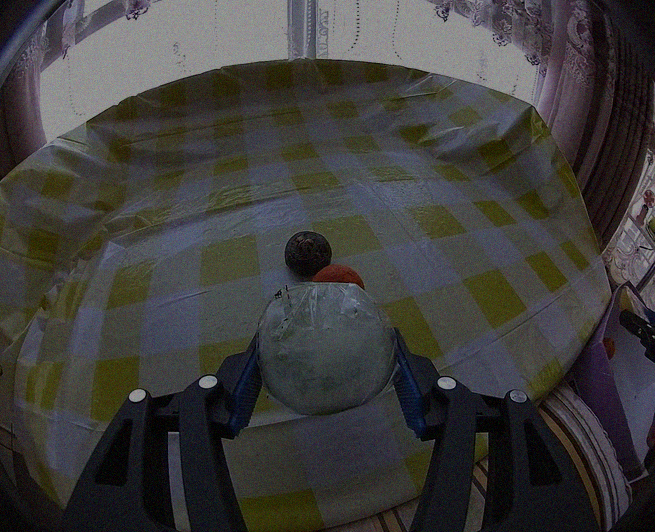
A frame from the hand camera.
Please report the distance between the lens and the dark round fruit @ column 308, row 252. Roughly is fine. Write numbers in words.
Twenty centimetres.

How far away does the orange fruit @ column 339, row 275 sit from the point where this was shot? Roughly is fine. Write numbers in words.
Seventeen centimetres.

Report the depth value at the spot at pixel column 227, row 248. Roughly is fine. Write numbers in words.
Twenty-three centimetres.

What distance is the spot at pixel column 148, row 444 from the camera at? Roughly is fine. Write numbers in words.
Four centimetres.

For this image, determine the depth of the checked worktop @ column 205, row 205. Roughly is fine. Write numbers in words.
Twenty-eight centimetres.

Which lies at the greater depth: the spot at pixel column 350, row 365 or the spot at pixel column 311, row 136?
The spot at pixel column 311, row 136.

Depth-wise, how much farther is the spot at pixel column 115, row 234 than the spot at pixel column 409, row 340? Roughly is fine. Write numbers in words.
Seven centimetres.

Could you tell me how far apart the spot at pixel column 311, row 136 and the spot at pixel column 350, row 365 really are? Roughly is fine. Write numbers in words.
Forty-two centimetres.

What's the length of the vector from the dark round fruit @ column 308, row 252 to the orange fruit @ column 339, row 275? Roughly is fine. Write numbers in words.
Four centimetres.

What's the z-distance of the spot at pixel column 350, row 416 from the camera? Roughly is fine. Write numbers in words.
Fourteen centimetres.

